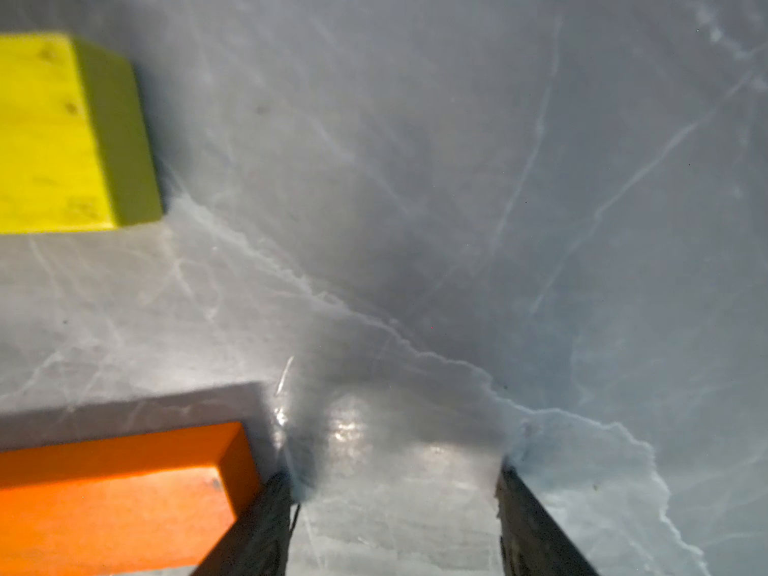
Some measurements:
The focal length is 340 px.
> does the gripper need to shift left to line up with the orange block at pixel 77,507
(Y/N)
Y
